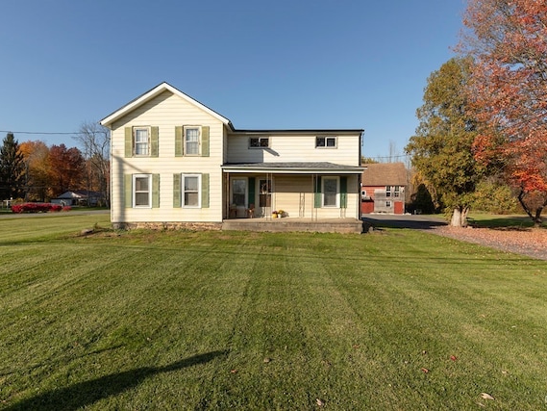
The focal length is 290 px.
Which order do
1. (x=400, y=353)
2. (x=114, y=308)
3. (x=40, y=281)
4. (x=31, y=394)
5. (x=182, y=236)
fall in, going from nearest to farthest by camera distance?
(x=31, y=394)
(x=400, y=353)
(x=114, y=308)
(x=40, y=281)
(x=182, y=236)

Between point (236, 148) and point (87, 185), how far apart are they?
69.4 m

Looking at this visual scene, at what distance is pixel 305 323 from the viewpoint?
4174mm

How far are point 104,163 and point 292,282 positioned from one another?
62571mm

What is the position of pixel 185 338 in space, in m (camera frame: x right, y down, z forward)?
(-1.12, 1.68, 3.64)

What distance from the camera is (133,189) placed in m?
14.1

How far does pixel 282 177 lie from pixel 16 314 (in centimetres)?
1210

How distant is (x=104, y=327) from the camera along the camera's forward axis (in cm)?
388

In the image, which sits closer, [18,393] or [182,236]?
[18,393]

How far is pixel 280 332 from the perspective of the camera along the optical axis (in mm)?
3877

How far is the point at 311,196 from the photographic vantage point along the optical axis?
15.2 meters

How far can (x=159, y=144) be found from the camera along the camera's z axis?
547 inches

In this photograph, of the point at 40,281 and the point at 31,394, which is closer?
the point at 31,394

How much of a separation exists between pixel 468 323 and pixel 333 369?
256cm

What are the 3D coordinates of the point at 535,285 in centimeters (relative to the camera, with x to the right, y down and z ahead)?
(589, 179, 639)

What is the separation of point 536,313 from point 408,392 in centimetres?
367

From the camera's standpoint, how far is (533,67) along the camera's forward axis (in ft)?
46.6

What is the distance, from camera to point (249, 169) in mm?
13412

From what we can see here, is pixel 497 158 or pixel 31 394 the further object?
pixel 497 158

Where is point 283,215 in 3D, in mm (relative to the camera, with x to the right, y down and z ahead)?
(512, 507, 15232)

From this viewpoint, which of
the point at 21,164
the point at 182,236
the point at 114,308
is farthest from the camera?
the point at 21,164

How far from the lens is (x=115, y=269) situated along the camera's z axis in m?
6.80

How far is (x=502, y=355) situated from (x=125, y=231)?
13938 mm
